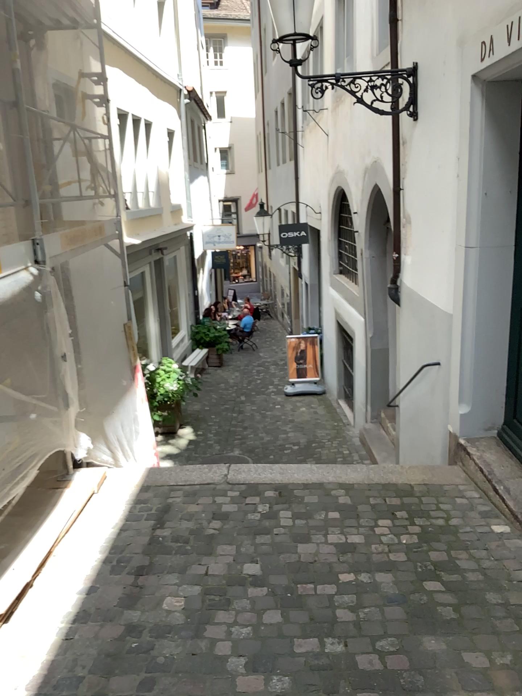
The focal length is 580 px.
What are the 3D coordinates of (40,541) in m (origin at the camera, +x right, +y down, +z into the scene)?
(-1.21, 1.06, 3.17)

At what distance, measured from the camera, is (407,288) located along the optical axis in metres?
4.93

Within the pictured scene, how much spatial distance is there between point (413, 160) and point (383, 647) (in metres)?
3.71

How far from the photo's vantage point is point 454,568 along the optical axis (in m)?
2.75

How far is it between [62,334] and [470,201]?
9.24 feet

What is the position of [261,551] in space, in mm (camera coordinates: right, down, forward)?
(-6, 1067, 3010)

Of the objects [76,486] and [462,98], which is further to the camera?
[76,486]

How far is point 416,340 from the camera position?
4875 mm

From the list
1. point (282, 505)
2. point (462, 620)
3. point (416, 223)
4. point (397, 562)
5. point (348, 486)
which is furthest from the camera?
point (416, 223)

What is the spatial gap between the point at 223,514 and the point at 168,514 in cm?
33

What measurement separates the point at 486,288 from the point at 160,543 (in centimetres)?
258

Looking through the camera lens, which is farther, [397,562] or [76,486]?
[76,486]

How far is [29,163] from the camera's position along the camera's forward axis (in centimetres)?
351

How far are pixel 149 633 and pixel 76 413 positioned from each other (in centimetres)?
224

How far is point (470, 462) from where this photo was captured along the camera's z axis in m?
3.95

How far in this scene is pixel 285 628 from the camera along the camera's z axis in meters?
2.33

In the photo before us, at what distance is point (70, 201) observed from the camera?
4.32 m

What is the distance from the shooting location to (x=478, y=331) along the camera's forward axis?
390 cm

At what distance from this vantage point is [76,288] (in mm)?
4469

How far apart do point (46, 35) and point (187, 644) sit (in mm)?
3766

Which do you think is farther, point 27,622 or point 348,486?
point 348,486

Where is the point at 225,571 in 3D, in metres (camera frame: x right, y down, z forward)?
(-0.18, 1.09, 2.82)

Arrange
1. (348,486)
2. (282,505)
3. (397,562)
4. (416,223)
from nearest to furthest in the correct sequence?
(397,562) < (282,505) < (348,486) < (416,223)
